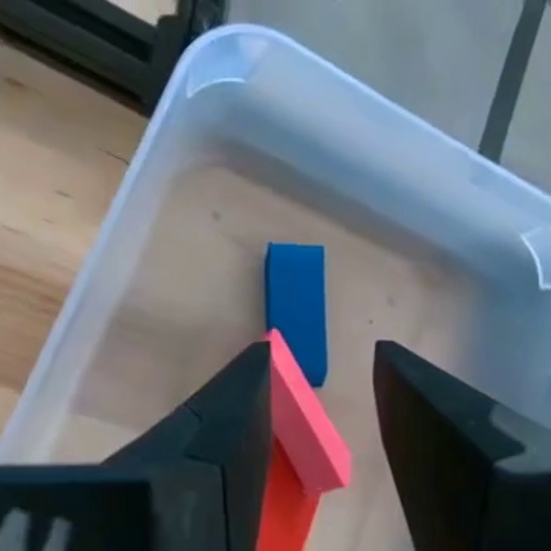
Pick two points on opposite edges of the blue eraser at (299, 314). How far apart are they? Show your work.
Physical size ~ 2.0 cm
Edge pixels: (265, 314), (325, 314)
Size in the image = 325 - 265 = 60 px
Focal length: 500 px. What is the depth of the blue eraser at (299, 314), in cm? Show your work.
Depth = focal length * physical size / size in the image = 500 * 2.0 / 60 = 16.7 cm
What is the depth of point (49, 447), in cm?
14.6
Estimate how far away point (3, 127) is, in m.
0.153
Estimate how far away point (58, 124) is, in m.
0.158
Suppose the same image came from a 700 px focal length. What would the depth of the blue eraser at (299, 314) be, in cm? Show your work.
Depth = focal length * physical size / size in the image = 700 * 2.0 / 60 = 23.3 cm
